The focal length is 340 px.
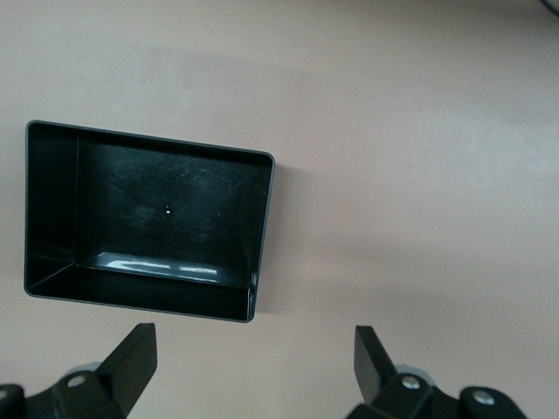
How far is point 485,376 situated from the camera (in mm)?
603

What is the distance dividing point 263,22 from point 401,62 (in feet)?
0.72

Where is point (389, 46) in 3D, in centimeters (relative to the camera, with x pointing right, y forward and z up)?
(16.4, 51.1, 25.0)

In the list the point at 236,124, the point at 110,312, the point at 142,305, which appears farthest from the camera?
the point at 110,312

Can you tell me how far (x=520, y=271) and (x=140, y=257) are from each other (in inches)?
25.34

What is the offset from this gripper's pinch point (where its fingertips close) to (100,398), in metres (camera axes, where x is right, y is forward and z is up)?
(-0.043, -0.064, 0.004)

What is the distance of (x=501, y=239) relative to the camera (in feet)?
1.85

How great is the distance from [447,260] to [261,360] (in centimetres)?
36.3

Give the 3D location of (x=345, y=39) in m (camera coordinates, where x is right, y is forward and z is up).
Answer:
(0.096, 0.509, 0.259)

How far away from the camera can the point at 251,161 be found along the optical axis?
52.9cm

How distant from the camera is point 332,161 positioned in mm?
537

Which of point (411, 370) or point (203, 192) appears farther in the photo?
point (411, 370)

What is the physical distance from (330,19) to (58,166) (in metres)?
0.46

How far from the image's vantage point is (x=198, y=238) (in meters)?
0.56

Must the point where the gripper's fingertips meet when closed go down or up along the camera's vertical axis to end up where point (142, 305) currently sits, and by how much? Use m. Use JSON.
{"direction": "down", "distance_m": 0.074}

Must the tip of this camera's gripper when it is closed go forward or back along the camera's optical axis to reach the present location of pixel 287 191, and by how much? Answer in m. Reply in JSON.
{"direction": "forward", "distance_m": 0.381}

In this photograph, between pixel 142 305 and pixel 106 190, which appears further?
pixel 106 190

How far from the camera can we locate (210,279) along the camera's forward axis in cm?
56.7

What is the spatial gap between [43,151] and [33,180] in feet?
0.14

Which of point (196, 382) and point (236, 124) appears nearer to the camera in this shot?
point (236, 124)

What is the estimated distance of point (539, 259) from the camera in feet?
1.87

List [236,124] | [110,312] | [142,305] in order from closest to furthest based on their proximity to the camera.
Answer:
[142,305] < [236,124] < [110,312]

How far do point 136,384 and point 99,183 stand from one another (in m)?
0.49

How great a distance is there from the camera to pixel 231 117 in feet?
1.72

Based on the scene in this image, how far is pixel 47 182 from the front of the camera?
18.85 inches

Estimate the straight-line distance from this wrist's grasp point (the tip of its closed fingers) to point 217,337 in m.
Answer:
0.46

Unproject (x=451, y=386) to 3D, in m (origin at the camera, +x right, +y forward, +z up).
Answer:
(0.306, 0.604, -0.317)
